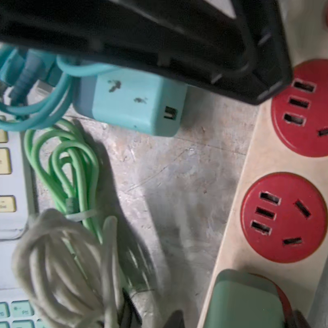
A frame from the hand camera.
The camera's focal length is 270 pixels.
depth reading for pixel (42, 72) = 14.0 cm
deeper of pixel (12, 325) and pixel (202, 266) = pixel (12, 325)
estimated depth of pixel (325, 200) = 10.3 cm
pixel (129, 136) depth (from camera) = 16.3 cm
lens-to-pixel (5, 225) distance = 18.9 cm
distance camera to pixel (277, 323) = 8.0 cm
